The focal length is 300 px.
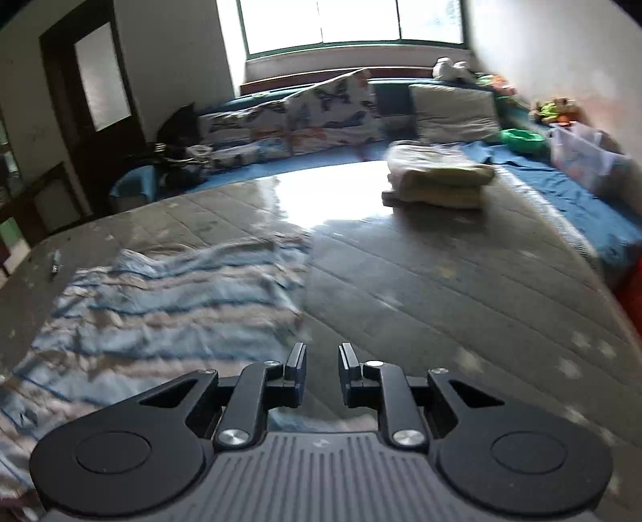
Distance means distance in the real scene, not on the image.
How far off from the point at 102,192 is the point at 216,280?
8.956 ft

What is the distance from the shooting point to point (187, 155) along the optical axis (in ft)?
4.67

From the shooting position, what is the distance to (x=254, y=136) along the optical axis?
1628 mm

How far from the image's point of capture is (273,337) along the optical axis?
251 mm

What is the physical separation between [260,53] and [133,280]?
8.494 feet

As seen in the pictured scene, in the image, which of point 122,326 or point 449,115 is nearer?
point 122,326

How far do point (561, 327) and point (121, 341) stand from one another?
1.495ft

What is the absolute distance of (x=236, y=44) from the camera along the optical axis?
1723mm

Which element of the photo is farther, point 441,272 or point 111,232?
point 111,232

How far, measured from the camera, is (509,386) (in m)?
0.19

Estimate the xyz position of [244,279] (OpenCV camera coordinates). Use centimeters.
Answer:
(-8.2, 0.0, 31.7)

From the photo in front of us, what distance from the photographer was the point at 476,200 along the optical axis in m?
0.36

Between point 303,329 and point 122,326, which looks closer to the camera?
point 303,329

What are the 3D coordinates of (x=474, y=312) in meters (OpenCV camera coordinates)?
(0.141, 0.031, 0.248)

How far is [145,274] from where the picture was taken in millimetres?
361

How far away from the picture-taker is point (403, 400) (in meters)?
0.07

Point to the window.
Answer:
(353, 20)

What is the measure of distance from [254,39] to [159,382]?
281.7 cm
